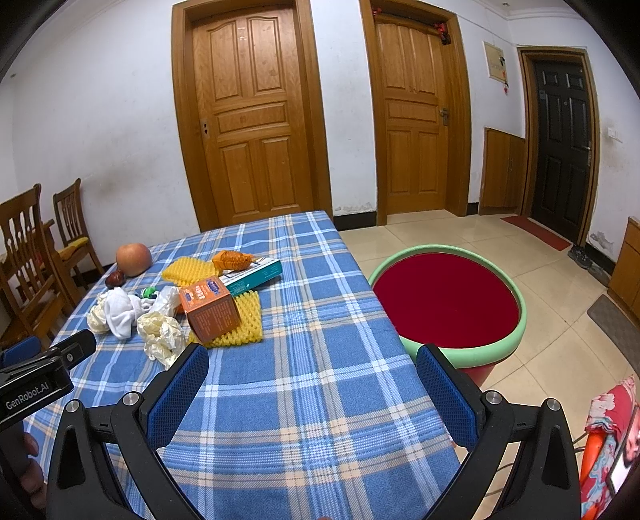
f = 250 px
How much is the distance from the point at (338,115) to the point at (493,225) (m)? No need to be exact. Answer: 1.66 metres.
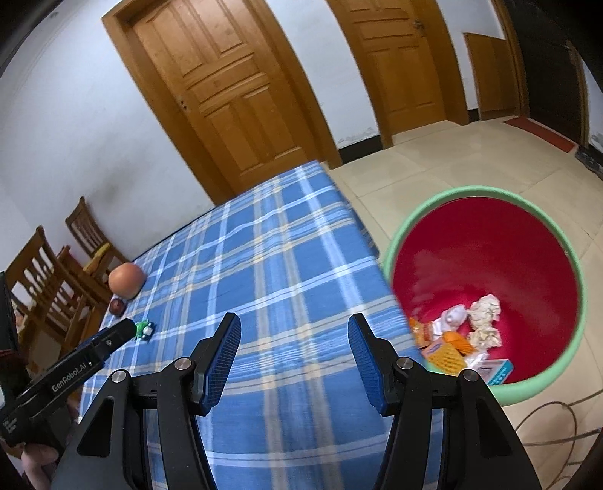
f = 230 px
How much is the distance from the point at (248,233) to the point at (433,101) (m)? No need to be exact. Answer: 2.18 metres.
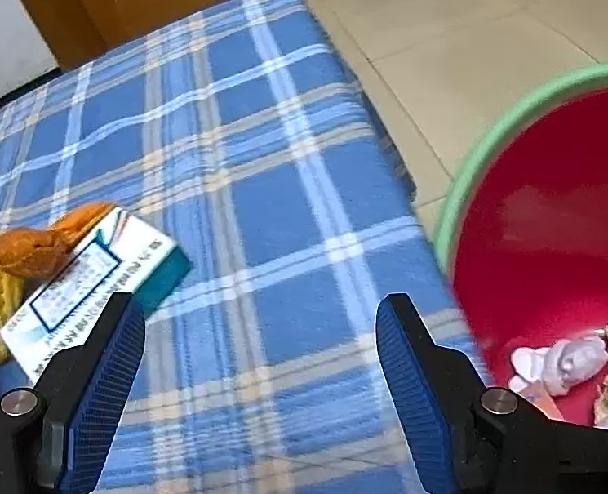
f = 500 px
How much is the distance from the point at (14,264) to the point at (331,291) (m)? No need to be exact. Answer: 0.14 metres.
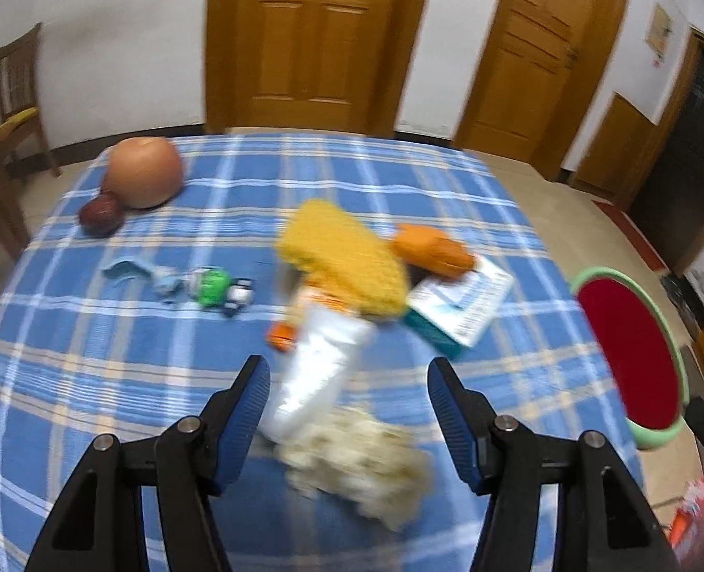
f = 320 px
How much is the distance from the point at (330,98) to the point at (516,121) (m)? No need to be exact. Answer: 1.26 metres.
